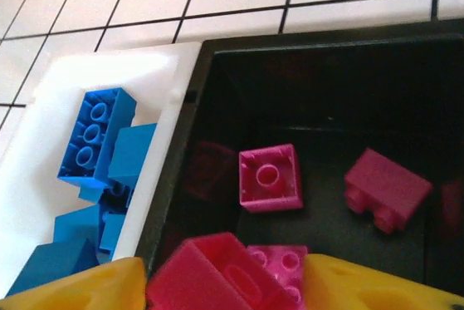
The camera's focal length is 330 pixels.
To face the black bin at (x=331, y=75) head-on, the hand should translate 5.2 cm to the right and 3.7 cm up.
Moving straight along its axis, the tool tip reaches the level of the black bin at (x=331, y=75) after 8.4 cm.
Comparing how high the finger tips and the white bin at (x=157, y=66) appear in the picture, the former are lower.
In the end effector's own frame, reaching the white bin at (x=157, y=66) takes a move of 3.5 cm to the left, 3.3 cm up and 12.0 cm forward.
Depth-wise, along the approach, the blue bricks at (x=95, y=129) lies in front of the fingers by 13.0 cm.
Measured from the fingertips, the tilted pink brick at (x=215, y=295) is 1.0 cm away.
